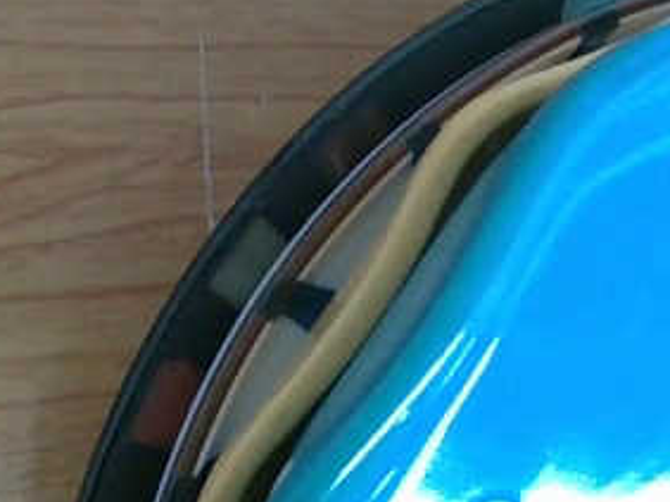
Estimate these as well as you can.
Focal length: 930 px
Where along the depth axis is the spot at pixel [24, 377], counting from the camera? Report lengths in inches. Approximately 5.4 in.
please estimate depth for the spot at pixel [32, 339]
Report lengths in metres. Approximately 0.137 m.
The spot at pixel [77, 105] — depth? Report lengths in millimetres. Approximately 136 mm.
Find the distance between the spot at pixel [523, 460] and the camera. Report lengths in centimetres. Approximately 11.8 cm.
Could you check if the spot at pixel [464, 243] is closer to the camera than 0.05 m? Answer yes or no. No.
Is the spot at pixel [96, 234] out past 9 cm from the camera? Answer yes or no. Yes.
